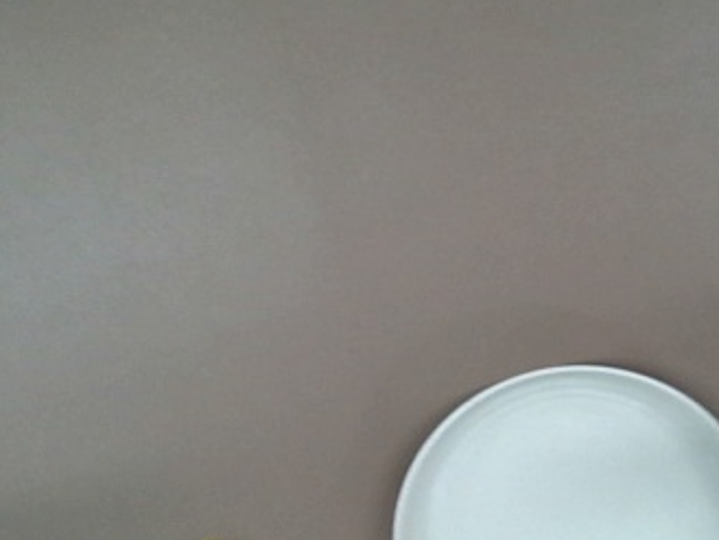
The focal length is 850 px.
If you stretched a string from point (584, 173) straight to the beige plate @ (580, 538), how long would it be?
0.200 m
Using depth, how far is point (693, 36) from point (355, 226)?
0.201 m
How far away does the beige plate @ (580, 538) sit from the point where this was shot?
0.450 m
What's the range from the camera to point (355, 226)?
0.463 m
